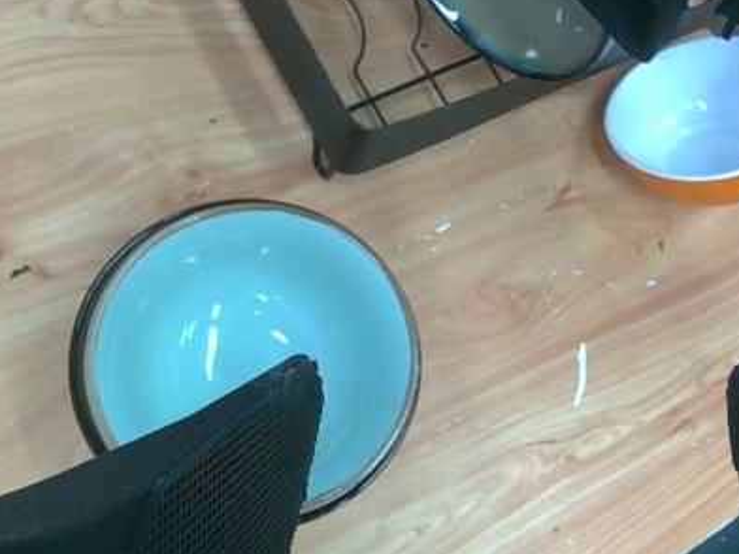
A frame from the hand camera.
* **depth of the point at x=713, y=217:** 18.5 in.
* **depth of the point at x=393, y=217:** 16.8 in.
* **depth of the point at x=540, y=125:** 18.1 in.
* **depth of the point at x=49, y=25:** 16.3 in.
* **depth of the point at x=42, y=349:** 14.8 in.
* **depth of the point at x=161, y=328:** 13.3 in.
